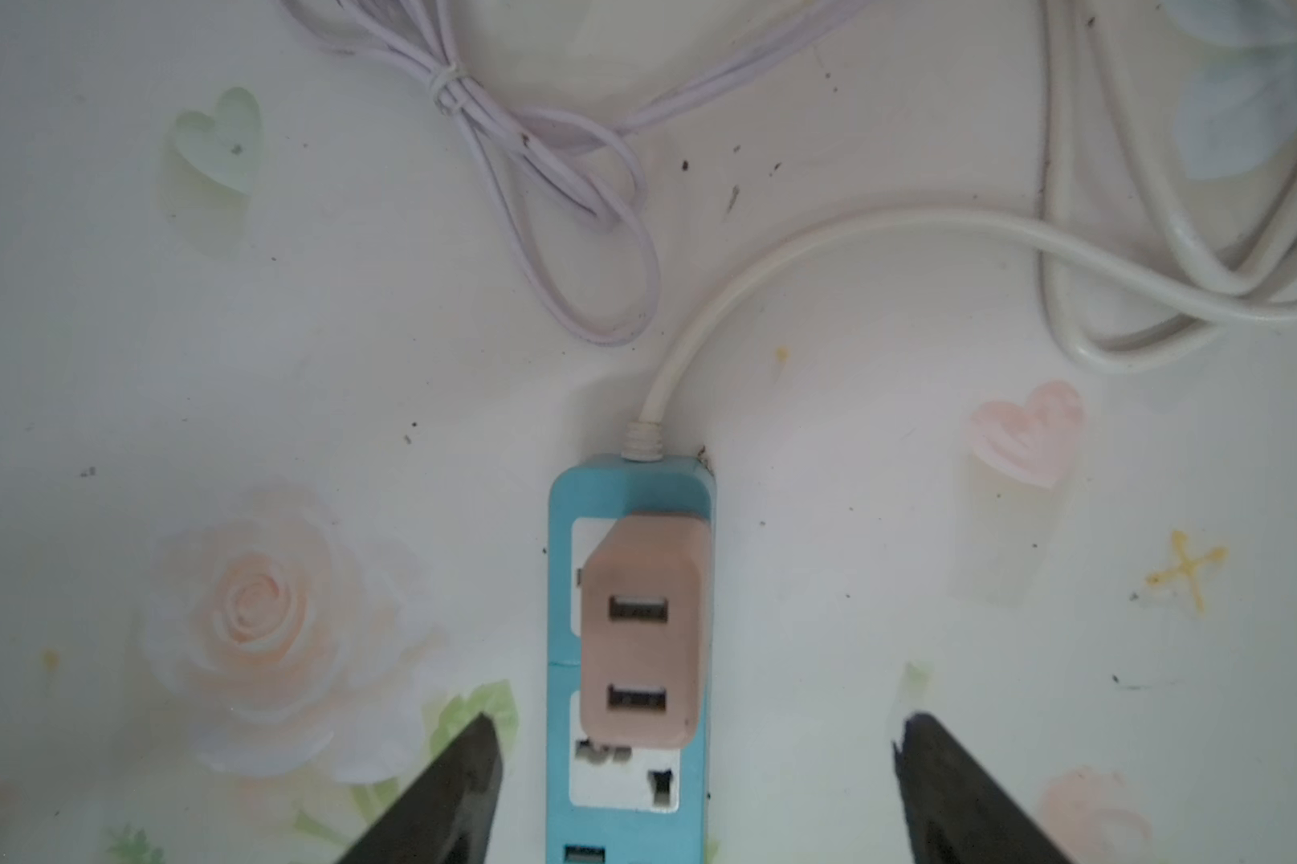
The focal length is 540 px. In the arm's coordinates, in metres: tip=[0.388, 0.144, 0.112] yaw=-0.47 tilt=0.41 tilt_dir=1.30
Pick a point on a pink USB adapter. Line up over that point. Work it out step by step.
Pink USB adapter: at (644, 634)
Going straight down, the gripper lands at: (714, 672)
Error right in the image ≈ -0.014 m
Error up in the image ≈ 0.008 m
Image right, in the arm's axes = (cos(yaw), sin(yaw)) = (cos(-0.47), sin(-0.47)) = (0.892, -0.453)
Image up, in the arm's axes = (-sin(yaw), cos(yaw)) = (0.453, 0.892)
Move = error right × image right + error up × image up = -0.014 × (0.892, -0.453) + 0.008 × (0.453, 0.892) = (-0.009, 0.013) m
Goal = tip + move = (0.388, 0.144) + (-0.009, 0.013) = (0.379, 0.157) m
Distance to move = √((-0.009)² + 0.013²) = 0.016 m
Already lined up (within 0.02 m)? 0.016 < 0.02, so yes
